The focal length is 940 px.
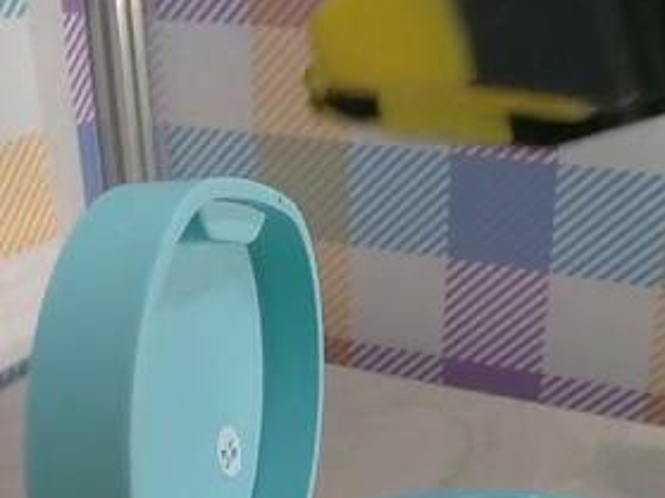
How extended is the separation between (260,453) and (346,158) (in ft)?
2.260

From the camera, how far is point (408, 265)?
79.2 cm

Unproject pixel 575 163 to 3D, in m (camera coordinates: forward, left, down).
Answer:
(0.703, -0.185, -0.065)

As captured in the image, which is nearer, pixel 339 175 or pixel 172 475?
pixel 172 475

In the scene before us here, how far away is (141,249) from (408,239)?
72.4 cm

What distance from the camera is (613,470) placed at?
0.585 metres

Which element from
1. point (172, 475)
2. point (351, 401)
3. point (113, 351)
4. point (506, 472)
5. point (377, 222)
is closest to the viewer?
point (113, 351)

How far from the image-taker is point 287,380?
11.2 centimetres

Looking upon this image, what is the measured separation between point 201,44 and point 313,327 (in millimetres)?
743

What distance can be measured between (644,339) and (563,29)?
22.43 inches

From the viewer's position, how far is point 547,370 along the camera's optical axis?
2.487ft

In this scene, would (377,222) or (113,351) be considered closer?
(113,351)

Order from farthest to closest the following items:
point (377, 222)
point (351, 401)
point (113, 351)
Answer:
1. point (377, 222)
2. point (351, 401)
3. point (113, 351)

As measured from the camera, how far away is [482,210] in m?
0.749

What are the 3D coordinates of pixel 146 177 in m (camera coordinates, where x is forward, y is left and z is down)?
(0.869, 0.161, -0.061)

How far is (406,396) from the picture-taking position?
2.288 ft

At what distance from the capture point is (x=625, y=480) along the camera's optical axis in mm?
572

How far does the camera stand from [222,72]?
82.3cm

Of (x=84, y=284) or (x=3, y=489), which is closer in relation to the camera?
(x=84, y=284)

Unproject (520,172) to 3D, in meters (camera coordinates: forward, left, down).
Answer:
(0.725, -0.147, -0.059)

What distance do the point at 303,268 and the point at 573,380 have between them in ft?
2.232

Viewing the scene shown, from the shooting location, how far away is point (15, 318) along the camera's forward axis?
0.786 metres

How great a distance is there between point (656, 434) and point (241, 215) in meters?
0.599
